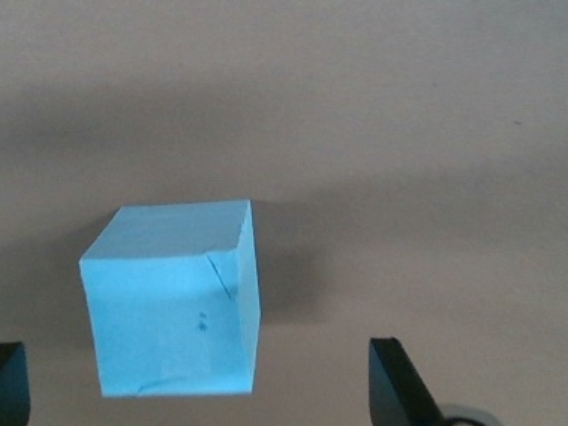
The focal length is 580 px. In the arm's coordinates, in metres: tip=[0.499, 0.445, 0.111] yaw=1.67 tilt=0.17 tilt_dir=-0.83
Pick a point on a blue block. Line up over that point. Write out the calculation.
Blue block: pixel (168, 273)
Where the gripper would land: (217, 298)
Offset right in the picture ≈ -0.016 m
Offset up in the picture ≈ 0.009 m
Picture right, in the arm's axes = (cos(yaw), sin(yaw)) = (cos(1.67), sin(1.67)) = (-0.099, 0.995)
Picture up, in the arm's axes = (-sin(yaw), cos(yaw)) = (-0.995, -0.099)
Move = offset right * picture right + offset up * picture up = -0.016 * (-0.099, 0.995) + 0.009 * (-0.995, -0.099) = (-0.007, -0.017) m
New position = tip + move = (0.499, 0.445) + (-0.007, -0.017) = (0.492, 0.428) m
Length of the move = sqrt((-0.007)^2 + (-0.017)^2) = 0.018 m
Lined up already (within 0.02 m)? 0.018 < 0.02, so yes
